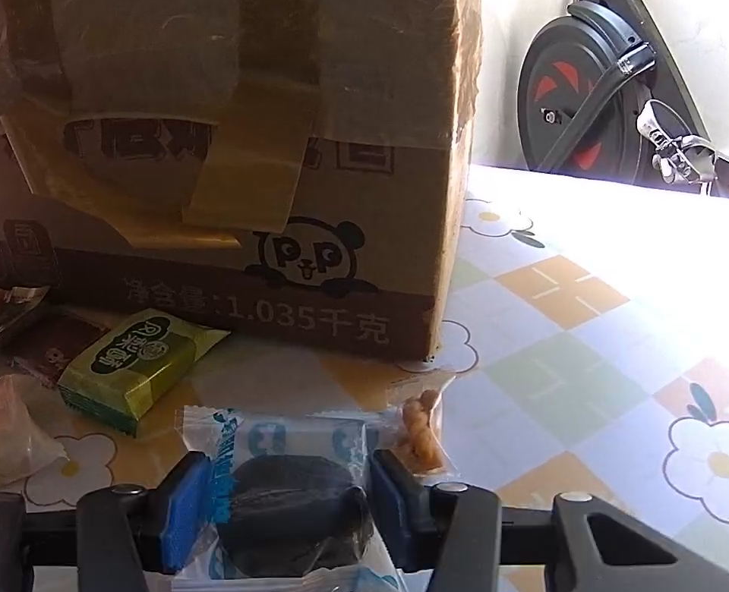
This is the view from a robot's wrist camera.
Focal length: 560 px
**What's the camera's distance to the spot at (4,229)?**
It's about 25.7 centimeters away.

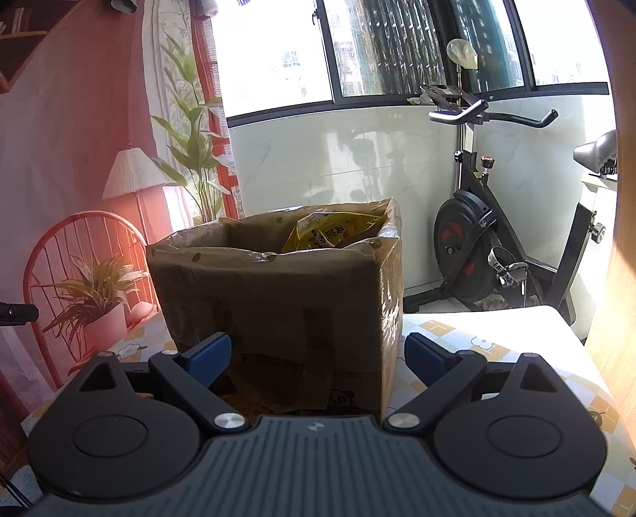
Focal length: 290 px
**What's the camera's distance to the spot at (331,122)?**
It's about 127.7 centimeters away.

